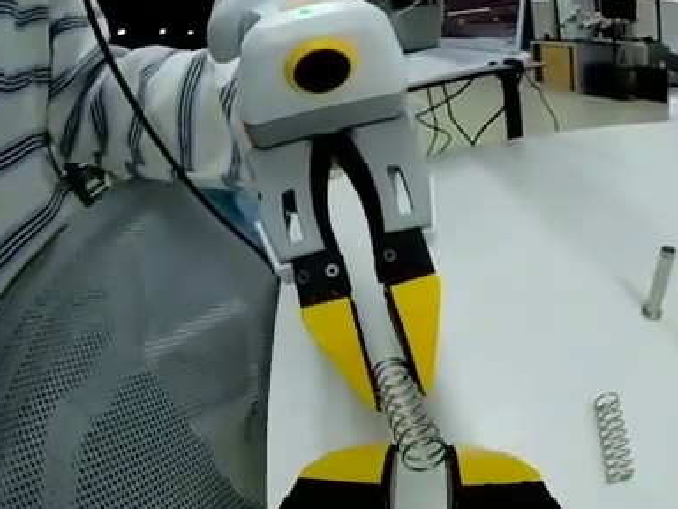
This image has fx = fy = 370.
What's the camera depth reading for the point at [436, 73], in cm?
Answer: Maybe 47 cm.
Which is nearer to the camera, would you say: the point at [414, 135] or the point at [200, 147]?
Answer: It looks like the point at [414, 135] is nearer.
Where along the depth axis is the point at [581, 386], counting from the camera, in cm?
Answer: About 18 cm.
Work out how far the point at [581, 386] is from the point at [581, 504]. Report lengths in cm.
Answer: 8 cm
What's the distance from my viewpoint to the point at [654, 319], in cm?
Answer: It's about 19 cm away.
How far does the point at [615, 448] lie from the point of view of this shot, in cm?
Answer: The depth is 14 cm.
